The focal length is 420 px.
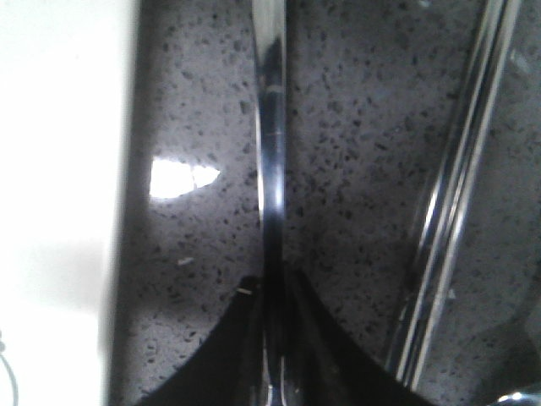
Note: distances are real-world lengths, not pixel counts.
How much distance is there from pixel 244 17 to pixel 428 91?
2.10 inches

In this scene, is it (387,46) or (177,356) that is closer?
(387,46)

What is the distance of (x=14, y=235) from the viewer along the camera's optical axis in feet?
0.399

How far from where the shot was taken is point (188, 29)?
0.109 metres

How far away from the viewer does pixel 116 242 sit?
0.121 meters

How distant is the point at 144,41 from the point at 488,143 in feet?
0.321

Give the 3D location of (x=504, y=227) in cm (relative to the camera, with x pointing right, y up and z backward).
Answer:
(7.0, -1.0, -12.4)

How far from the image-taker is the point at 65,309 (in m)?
0.127

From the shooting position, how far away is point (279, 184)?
119mm

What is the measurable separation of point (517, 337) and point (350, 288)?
0.185ft

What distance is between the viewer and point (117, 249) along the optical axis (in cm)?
12.3

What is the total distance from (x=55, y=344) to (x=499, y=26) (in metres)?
0.157

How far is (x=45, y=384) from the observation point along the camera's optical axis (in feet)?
0.438

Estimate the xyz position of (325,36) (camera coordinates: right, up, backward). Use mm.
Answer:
(15, 41, -110)

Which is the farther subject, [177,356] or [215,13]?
[177,356]

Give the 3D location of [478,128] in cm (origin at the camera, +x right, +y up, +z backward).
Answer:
(5.8, 1.8, -11.7)

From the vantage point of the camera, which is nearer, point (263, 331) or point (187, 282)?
point (263, 331)

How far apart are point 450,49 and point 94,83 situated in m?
0.095

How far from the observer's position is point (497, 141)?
0.387 feet

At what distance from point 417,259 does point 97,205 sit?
3.73 inches

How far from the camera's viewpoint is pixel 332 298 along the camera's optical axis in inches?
5.06
